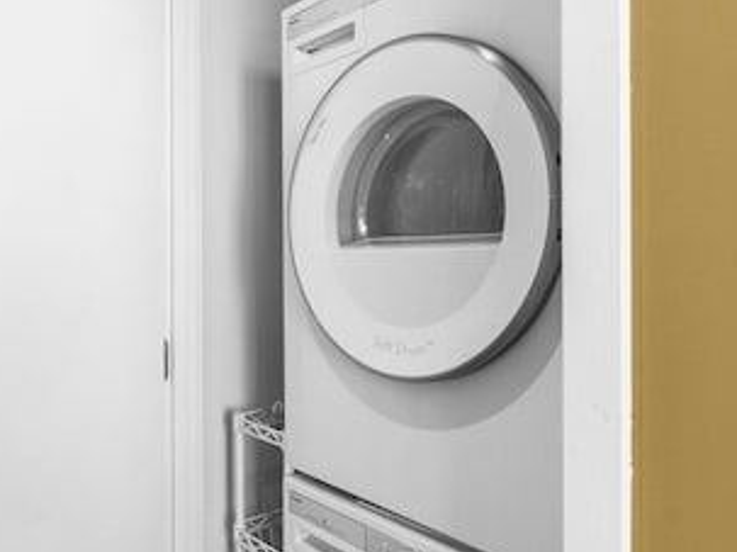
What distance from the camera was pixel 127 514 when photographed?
1.13 metres

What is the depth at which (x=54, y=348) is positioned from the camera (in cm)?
99

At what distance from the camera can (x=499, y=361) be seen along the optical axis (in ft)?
2.81

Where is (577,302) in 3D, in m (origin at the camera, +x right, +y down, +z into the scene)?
(0.17, 0.02, 0.56)

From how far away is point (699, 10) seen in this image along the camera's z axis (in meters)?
0.51

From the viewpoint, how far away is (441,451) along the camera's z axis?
0.92 m

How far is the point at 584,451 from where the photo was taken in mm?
556

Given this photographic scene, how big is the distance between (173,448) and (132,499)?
0.45 ft

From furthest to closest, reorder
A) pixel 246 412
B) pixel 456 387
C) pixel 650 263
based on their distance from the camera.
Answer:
pixel 246 412, pixel 456 387, pixel 650 263

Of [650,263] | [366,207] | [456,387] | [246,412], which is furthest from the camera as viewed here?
[246,412]

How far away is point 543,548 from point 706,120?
54cm

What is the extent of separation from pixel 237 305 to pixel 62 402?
504 mm

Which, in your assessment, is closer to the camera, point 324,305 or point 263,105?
point 324,305

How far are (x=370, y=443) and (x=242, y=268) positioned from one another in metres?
0.60

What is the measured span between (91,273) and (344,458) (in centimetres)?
55

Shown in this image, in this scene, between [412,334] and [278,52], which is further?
[278,52]

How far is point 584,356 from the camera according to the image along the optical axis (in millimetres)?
555

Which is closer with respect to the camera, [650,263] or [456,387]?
[650,263]

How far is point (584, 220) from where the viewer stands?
553 millimetres

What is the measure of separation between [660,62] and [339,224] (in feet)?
1.96

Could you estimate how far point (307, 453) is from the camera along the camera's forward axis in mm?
1113

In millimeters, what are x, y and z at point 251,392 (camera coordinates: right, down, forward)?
(-288, 279, 1465)

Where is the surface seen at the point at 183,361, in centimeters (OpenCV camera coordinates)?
(-40, 18, 127)
